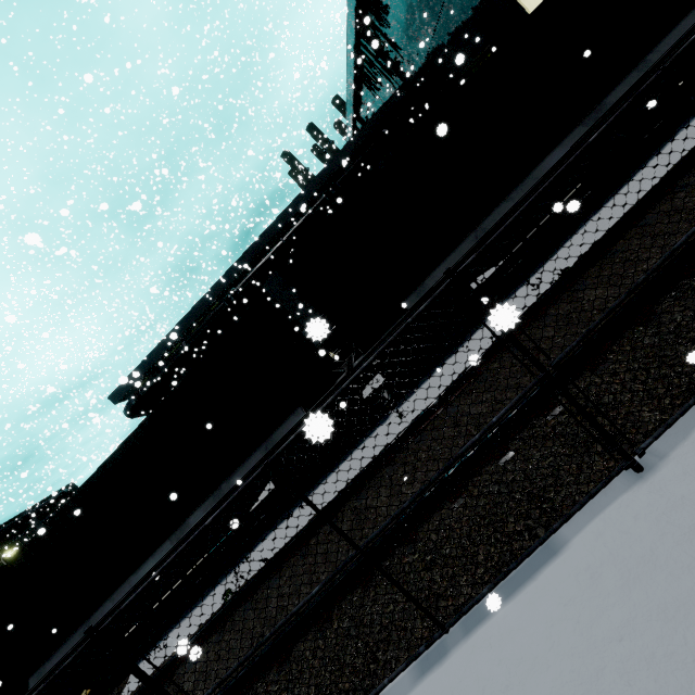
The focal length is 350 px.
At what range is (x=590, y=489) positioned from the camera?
2.95 metres

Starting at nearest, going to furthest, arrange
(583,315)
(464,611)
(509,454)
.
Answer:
1. (464,611)
2. (509,454)
3. (583,315)

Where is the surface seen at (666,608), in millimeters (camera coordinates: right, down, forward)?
(1842, 1509, 2008)

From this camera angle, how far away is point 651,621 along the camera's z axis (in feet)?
6.61

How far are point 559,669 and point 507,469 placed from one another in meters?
1.74

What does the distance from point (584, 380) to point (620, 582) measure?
2.11 meters

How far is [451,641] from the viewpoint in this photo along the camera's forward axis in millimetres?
2908

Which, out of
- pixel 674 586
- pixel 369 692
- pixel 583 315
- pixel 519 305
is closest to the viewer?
pixel 674 586

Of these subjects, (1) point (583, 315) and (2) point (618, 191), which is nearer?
(1) point (583, 315)

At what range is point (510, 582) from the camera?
2.89 meters

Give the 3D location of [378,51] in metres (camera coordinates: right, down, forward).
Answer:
(2.11, -20.18, 23.70)

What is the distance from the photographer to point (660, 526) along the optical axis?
7.74ft

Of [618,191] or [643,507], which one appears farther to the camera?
[618,191]

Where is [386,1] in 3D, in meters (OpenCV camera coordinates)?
(2.25, -20.22, 20.31)

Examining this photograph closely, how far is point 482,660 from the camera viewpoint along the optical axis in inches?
102

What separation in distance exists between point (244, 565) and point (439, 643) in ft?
21.7

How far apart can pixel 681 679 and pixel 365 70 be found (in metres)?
34.5

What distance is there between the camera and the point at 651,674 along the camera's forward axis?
1.87 m

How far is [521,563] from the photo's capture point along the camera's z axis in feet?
9.29

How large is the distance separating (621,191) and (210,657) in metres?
12.0

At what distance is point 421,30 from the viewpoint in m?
20.0

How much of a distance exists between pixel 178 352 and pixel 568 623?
25.9 m

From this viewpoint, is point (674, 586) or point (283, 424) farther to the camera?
point (283, 424)
